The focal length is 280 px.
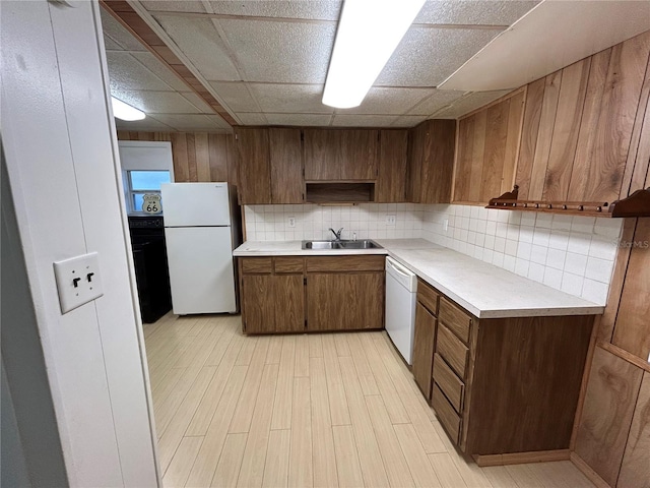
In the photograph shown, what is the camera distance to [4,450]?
593 millimetres

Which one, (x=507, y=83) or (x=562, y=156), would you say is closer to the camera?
(x=562, y=156)

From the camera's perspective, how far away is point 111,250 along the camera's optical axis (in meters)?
0.83

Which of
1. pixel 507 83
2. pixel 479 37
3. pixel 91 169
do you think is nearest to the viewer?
pixel 91 169

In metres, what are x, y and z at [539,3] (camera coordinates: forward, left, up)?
(1.01, -0.78, 0.88)

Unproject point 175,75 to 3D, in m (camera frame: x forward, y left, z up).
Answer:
(1.69, 0.92, 1.03)

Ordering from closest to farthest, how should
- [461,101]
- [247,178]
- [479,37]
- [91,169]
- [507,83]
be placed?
[91,169]
[479,37]
[507,83]
[461,101]
[247,178]

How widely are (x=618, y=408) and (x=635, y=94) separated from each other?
1.39 metres

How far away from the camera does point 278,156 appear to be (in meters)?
2.87

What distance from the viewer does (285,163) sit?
288 cm

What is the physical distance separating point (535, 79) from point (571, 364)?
63.3 inches

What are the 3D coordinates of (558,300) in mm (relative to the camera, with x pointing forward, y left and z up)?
(1423, -1201, -290)

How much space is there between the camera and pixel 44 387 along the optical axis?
59 centimetres

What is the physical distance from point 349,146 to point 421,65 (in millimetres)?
1422

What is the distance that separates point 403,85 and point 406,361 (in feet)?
6.64

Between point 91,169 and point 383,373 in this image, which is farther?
point 383,373

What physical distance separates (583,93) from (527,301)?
3.47 ft

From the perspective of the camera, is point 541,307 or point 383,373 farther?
point 383,373

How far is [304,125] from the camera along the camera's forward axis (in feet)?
9.21

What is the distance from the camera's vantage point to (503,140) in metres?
1.98

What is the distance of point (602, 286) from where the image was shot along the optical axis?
1.35 m

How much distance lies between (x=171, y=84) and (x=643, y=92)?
2494 mm

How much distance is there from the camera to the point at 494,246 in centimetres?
211
